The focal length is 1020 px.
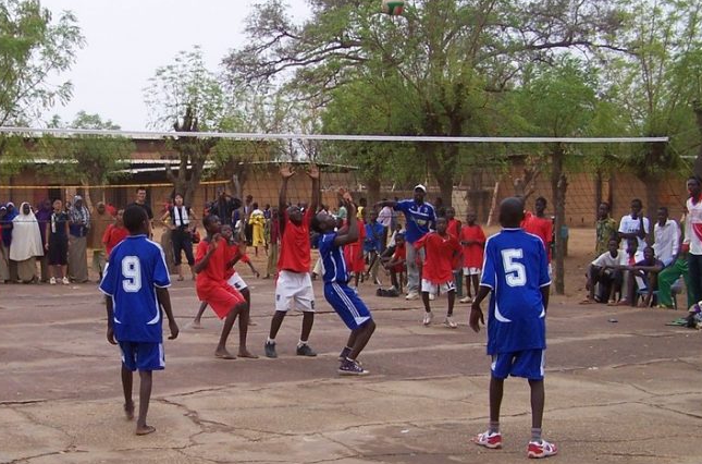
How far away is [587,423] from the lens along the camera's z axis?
8380 mm

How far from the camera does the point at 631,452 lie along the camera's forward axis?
292 inches

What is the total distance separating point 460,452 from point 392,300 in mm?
10875

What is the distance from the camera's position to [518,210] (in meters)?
7.47

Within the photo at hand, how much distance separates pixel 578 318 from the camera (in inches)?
618

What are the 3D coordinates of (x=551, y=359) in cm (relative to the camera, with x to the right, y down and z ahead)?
(232, 148, 1182)

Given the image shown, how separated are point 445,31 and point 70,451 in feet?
58.5

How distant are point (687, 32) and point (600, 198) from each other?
10679 mm

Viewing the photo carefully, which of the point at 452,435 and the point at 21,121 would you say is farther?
the point at 21,121

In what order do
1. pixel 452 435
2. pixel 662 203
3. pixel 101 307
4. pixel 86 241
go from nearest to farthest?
pixel 452 435 → pixel 101 307 → pixel 86 241 → pixel 662 203

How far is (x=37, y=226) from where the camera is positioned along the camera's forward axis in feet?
69.7

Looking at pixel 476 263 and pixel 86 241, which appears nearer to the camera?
pixel 476 263

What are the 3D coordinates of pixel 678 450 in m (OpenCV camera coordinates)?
(2.43, 1.62, 7.56)

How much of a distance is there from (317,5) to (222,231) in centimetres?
2323

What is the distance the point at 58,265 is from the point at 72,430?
1418 cm

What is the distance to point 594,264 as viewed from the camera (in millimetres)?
18075

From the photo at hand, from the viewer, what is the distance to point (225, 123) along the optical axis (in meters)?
33.3

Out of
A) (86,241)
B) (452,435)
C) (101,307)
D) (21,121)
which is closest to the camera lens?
(452,435)

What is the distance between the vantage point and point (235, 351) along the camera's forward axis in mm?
11983

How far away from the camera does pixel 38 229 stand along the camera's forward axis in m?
21.3

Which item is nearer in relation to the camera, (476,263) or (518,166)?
(476,263)

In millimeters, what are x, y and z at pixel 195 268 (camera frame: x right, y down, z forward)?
(-1746, 409, 11371)

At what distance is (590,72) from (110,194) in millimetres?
26606
